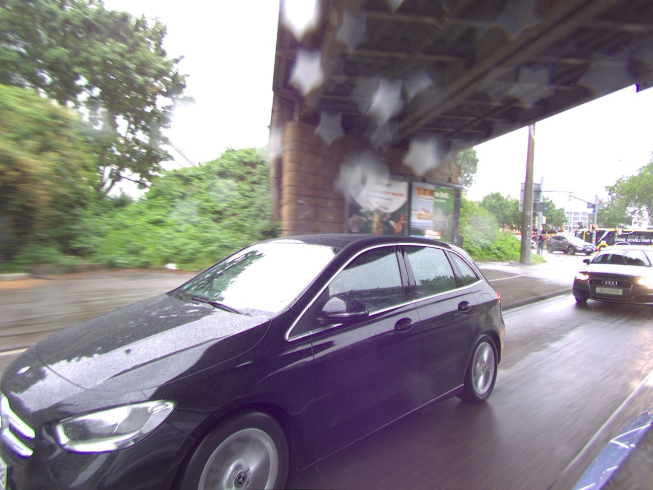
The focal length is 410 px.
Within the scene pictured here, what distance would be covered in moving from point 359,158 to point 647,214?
72601mm

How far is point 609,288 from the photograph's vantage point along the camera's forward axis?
959cm

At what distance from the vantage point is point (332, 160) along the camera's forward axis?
1391 cm

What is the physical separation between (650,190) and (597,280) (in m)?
70.8

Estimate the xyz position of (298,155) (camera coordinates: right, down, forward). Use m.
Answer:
(-0.91, -2.73, 12.83)

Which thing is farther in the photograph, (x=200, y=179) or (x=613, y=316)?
(x=200, y=179)

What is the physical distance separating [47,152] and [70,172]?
2464mm

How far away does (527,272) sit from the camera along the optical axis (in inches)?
632

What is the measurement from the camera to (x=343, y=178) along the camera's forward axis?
14.4m

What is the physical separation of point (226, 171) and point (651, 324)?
16921mm

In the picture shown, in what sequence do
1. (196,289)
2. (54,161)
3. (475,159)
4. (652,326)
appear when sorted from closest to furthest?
(196,289) < (652,326) < (54,161) < (475,159)

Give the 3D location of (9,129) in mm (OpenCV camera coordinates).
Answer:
(-8147, -2853, 9851)

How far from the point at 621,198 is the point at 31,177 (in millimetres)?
78931

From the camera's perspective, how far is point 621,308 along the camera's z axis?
9.42 m

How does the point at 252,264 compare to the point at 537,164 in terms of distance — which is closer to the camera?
the point at 252,264

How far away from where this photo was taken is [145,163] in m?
28.5

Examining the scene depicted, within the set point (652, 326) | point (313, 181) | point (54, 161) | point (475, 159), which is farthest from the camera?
point (475, 159)

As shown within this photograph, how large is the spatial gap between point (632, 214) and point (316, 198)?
74205 mm

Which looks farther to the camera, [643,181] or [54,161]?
[643,181]

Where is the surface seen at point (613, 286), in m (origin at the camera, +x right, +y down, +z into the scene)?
(6.36, 0.88, 9.50)

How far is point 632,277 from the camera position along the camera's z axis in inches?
366

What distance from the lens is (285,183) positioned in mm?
12990

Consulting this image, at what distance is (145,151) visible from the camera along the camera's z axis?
24.1m
